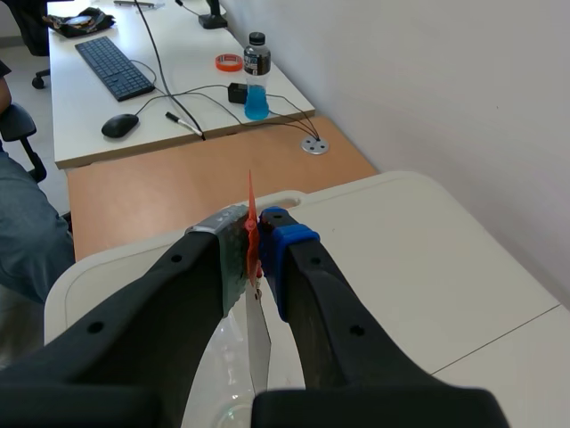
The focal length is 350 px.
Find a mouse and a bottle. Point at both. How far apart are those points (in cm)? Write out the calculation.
Mouse: pixel (118, 127), depth ~ 88.8 cm
Bottle: pixel (256, 53), depth ~ 85.5 cm
Gap in the image plane ~ 39.7 cm
Depth gap = 88.8 - 85.5 = 3.3 cm
Distance = sqrt(gap in the image plane**2 + depth gap**2) = sqrt(39.7**2 + 3.3**2) = 39.8 cm
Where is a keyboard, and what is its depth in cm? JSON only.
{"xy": [119, 75], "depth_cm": 107.0}
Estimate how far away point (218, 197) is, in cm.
80.4
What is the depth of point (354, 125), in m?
0.929
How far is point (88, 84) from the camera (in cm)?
104.8
